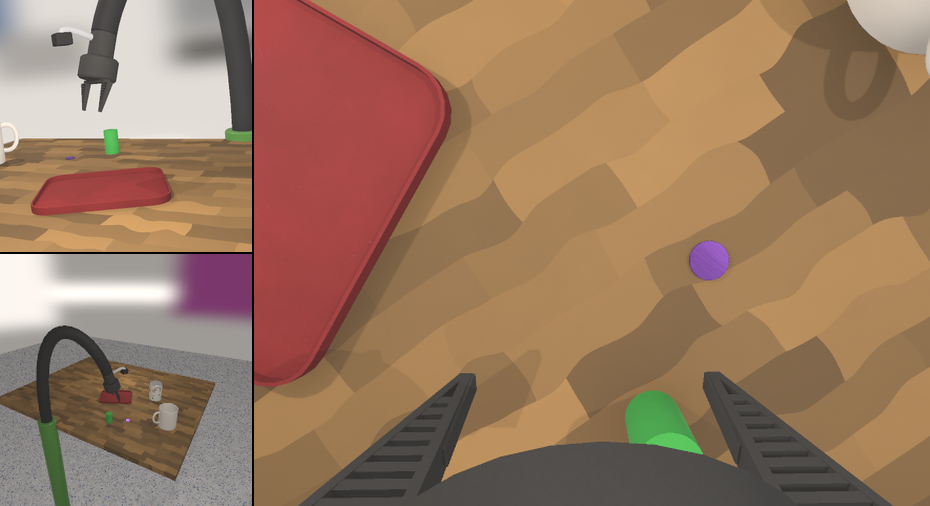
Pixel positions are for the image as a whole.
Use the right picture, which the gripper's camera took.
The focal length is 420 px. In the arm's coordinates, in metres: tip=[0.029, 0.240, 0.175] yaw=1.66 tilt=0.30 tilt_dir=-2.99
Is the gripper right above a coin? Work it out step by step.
Coin: at (709, 261)
Where the gripper would land: (590, 318)
Error right in the image ≈ 0.066 m
Error up in the image ≈ 0.033 m
Image right, in the arm's axes = (cos(yaw), sin(yaw)) = (cos(1.66), sin(1.66)) = (-0.089, 0.996)
Image up, in the arm's axes = (-sin(yaw), cos(yaw)) = (-0.996, -0.089)
Move = error right × image right + error up × image up = 0.066 × (-0.089, 0.996) + 0.033 × (-0.996, -0.089) = (-0.039, 0.063) m
Target = tip + move = (0.029, 0.240) + (-0.039, 0.063) = (-0.010, 0.303) m
Distance to move = √((-0.039)² + 0.063²) = 0.074 m
Lined up (within 0.02 m)? 0.074 ≥ 0.02, so no
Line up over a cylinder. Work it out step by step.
Cylinder: at (658, 423)
Where the gripper would land: (590, 318)
Error right in the image ≈ 0.032 m
Error up in the image ≈ -0.043 m
Image right, in the arm's axes = (cos(yaw), sin(yaw)) = (cos(1.66), sin(1.66)) = (-0.089, 0.996)
Image up, in the arm's axes = (-sin(yaw), cos(yaw)) = (-0.996, -0.089)
Move = error right × image right + error up × image up = 0.032 × (-0.089, 0.996) + (-0.043) × (-0.996, -0.089) = (0.040, 0.036) m
Target = tip + move = (0.029, 0.240) + (0.040, 0.036) = (0.069, 0.276) m
Distance to move = √(0.040² + 0.036²) = 0.054 m
Lined up before the move (within 0.02 m)? 0.054 ≥ 0.02, so no
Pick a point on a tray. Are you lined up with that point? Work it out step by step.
Tray: at (328, 172)
Where the gripper would land: (590, 318)
Error right in the image ≈ -0.147 m
Error up in the image ≈ 0.082 m
Image right, in the arm's axes = (cos(yaw), sin(yaw)) = (cos(1.66), sin(1.66)) = (-0.089, 0.996)
Image up, in the arm's axes = (-sin(yaw), cos(yaw)) = (-0.996, -0.089)
Move = error right × image right + error up × image up = -0.147 × (-0.089, 0.996) + 0.082 × (-0.996, -0.089) = (-0.069, -0.154) m
Target = tip + move = (0.029, 0.240) + (-0.069, -0.154) = (-0.040, 0.086) m
Distance to move = √((-0.069)² + (-0.154)²) = 0.169 m
Lined up (within 0.02 m)? 0.169 ≥ 0.02, so no
